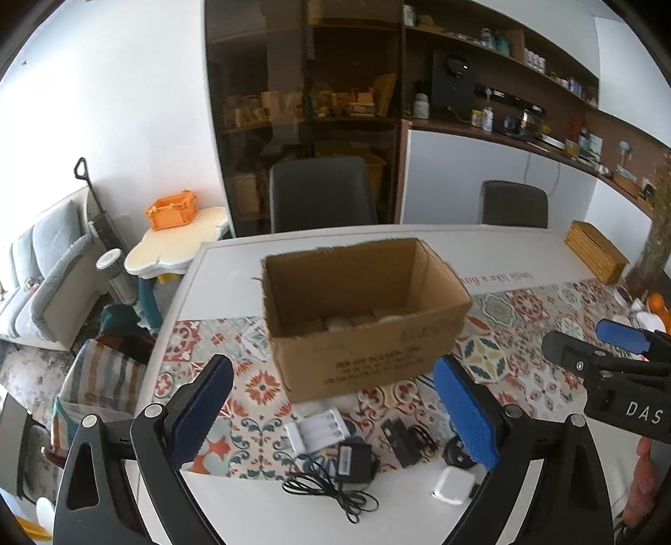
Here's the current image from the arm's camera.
The z-distance from the camera to the black power adapter near <355, 461> is 0.243 m.
Of the spot at <322, 341> and the spot at <167, 261>, nearest the camera position is the spot at <322, 341>.
In the real scene, the black power adapter near <355, 461> and the spot at <325, 174> are separated by 0.903 m, point to point.
From the viewpoint of this photo, the spot at <444, 444> is 0.273 m away.
The distance between the lens and the spot at <451, 115> is 1.192 m.
In this photo, of the spot at <290, 350> and the spot at <325, 174>, the one closer to the camera is the spot at <290, 350>.
